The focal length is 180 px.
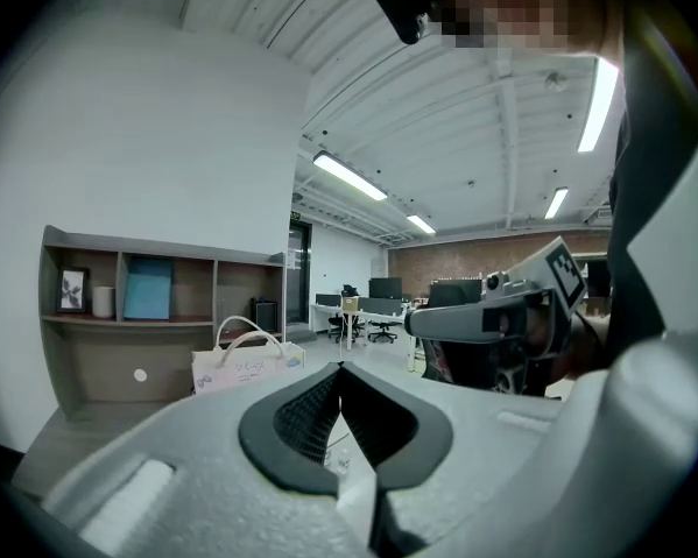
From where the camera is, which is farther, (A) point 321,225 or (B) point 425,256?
(B) point 425,256

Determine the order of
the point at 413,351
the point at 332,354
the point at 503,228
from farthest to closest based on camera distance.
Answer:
1. the point at 503,228
2. the point at 332,354
3. the point at 413,351

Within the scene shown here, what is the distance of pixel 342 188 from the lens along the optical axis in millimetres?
2820

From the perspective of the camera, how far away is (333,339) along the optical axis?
375.1cm

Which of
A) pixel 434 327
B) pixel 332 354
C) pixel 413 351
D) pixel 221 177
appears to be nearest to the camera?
pixel 434 327

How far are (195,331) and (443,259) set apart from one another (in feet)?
17.308

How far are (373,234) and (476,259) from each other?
2.888m

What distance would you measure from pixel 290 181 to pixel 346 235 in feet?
12.946

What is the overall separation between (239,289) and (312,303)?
3.345 meters

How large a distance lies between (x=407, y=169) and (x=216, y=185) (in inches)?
99.18

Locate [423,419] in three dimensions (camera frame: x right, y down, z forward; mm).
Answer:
(27, 51, 51)

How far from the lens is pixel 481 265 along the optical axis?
3.959 metres

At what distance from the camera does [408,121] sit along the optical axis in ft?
4.458

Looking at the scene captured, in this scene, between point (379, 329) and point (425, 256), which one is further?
point (425, 256)

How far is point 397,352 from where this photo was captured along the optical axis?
301.0cm

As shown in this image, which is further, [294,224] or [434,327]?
[294,224]

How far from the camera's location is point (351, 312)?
119.48 inches

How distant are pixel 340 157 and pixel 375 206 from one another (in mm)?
1605

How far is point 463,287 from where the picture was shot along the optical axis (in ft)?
6.295

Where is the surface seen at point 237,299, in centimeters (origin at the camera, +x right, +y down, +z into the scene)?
(-46.3, 8.8, 65.0)

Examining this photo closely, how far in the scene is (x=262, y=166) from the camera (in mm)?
713

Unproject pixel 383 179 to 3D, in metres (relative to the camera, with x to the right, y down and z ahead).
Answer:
(0.568, -1.590, 2.569)

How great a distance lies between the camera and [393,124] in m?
1.426
